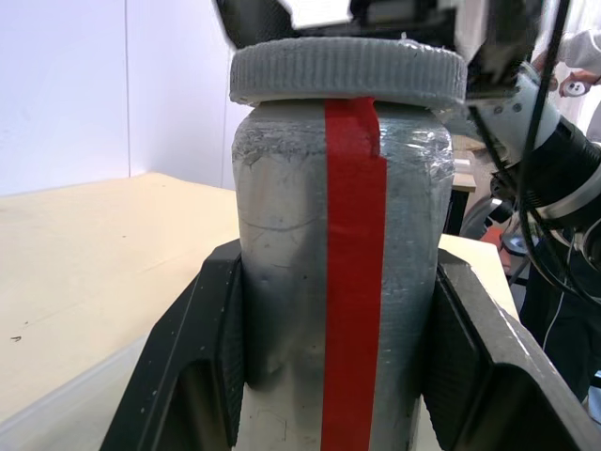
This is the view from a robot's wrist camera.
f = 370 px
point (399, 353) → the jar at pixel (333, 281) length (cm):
2.0
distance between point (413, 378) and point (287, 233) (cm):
3.9
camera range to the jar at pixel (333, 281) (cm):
6.4
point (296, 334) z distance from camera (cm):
6.8
